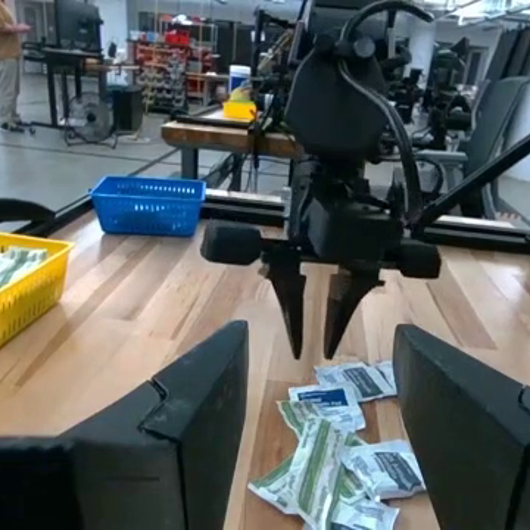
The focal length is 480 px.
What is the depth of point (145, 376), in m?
0.385
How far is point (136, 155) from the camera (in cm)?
384.4
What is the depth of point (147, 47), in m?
3.917
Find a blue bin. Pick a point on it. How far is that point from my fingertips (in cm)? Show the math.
Where the fingertips would meet: pixel (329, 354), depth ≈ 11.0 cm
Blue bin: pixel (150, 206), depth ≈ 65.9 cm
Forward = object depth - fingertip depth = 65.9 - 11.0 = 54.9 cm
Right of the fingertips ≈ -19.6 cm
Down from the fingertips ≈ -10.7 cm
Straight-line distance = √(forward² + right² + down²) = √(54.9² + (-19.6)² + (-10.7)²) = 59.3 cm
